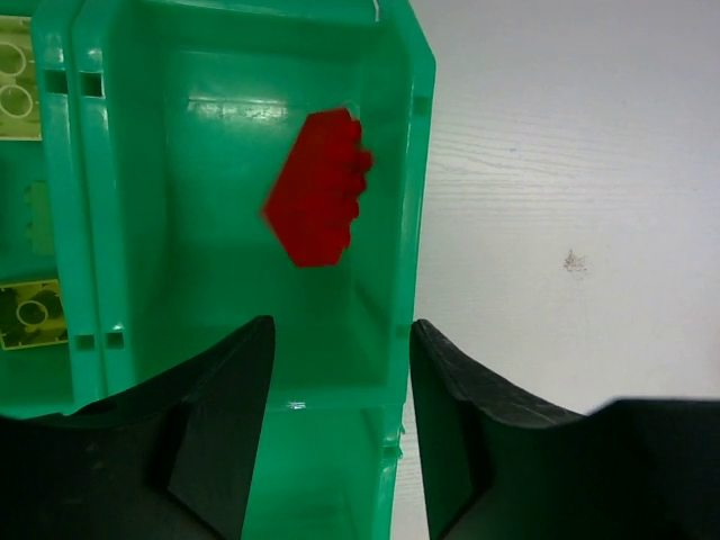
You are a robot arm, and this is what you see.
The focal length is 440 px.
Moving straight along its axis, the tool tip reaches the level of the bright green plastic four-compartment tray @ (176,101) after 12 cm.
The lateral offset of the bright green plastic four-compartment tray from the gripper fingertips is 8 cm left.
